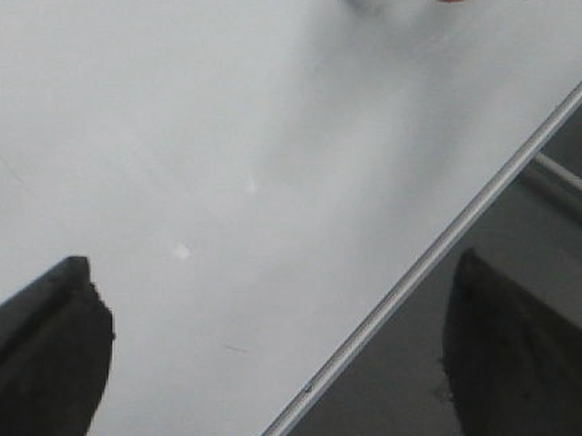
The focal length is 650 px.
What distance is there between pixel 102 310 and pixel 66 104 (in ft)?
0.704

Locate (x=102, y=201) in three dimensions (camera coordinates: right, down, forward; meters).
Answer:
(-0.094, -0.008, 0.327)

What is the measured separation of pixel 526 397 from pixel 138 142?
0.269 m

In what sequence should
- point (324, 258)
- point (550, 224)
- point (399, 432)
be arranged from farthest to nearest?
point (550, 224), point (399, 432), point (324, 258)

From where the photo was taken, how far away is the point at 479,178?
50.1 cm

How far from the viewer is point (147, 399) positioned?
377 millimetres

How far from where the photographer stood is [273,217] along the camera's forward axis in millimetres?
393

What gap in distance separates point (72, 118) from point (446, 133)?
0.866 ft

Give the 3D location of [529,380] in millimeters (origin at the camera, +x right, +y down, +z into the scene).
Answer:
(31, 21, 90)

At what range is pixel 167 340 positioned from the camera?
1.227 ft

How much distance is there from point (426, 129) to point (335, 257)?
109mm

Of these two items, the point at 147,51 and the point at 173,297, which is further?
the point at 173,297

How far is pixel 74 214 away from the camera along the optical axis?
1.051 feet

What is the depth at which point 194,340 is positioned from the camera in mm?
385

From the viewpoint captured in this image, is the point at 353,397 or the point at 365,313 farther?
the point at 353,397

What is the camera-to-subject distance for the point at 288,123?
0.378 m

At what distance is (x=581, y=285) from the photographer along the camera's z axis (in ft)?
3.953

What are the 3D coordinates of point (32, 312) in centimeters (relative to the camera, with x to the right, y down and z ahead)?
(-3.5, 1.3, 9.0)

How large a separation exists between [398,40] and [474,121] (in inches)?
4.08

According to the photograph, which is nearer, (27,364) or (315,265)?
(27,364)

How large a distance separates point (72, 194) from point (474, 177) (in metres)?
0.303

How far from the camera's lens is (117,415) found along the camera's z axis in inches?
14.47

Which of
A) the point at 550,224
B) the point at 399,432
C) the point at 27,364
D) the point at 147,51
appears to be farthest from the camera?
the point at 550,224
